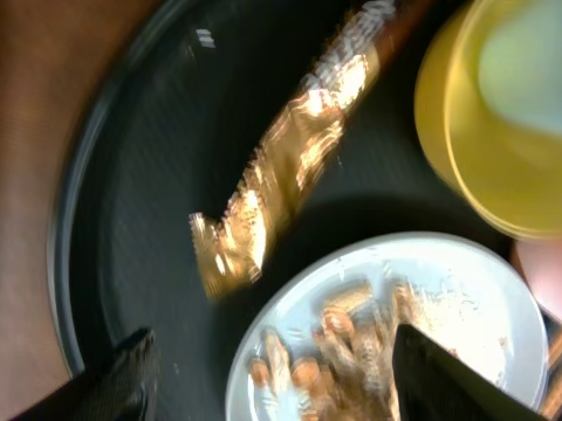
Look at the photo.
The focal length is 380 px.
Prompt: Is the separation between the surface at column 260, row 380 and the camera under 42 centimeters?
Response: Yes.

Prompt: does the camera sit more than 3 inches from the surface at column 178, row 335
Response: Yes.

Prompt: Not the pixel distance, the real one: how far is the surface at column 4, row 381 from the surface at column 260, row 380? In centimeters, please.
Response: ~13.5 centimeters.

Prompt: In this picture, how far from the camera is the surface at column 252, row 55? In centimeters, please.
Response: ~17.6 centimeters.

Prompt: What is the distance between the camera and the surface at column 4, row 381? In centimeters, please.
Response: ~19.7 centimeters.

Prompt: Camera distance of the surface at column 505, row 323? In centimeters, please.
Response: ~21.8 centimeters.

